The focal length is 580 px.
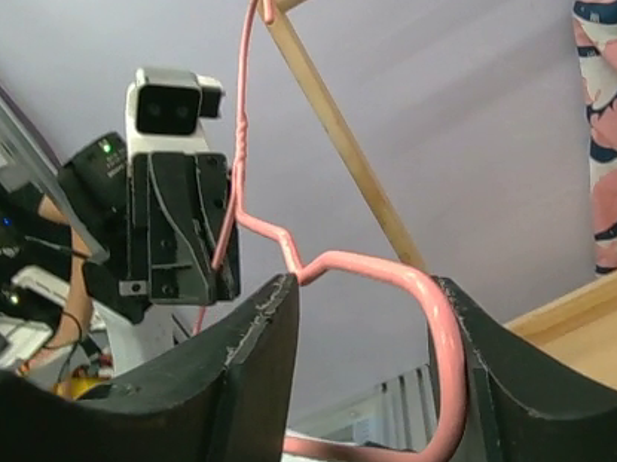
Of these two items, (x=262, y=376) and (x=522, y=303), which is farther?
(x=522, y=303)

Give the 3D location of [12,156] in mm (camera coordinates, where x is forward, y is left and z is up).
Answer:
(768, 369, 94)

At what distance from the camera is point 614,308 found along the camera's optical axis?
749mm

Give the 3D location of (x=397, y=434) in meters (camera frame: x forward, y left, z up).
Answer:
(0.794, -0.123, -0.279)

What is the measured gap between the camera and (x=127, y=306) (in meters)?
0.523

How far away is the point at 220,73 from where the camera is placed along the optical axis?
0.736 metres

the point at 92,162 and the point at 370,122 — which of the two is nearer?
the point at 92,162

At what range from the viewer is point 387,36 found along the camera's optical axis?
700mm

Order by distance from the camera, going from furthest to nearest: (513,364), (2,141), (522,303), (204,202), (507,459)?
1. (522,303)
2. (2,141)
3. (204,202)
4. (513,364)
5. (507,459)

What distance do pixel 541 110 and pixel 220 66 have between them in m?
0.411

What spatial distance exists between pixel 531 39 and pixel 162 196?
1.706ft

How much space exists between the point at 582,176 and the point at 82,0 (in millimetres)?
668

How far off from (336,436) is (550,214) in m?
0.446

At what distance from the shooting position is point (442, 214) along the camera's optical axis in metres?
0.790

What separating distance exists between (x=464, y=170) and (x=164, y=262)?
1.624 feet

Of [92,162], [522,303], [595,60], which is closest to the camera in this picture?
[92,162]

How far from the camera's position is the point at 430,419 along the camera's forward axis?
78.4 cm

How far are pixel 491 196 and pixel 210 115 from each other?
47.0 centimetres

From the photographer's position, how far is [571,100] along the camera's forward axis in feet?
2.318

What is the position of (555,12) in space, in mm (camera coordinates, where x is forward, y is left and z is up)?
(666, -298, 264)

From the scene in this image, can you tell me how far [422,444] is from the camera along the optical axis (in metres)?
0.751

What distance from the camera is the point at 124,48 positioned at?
0.736m

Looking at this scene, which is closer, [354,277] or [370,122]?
[370,122]
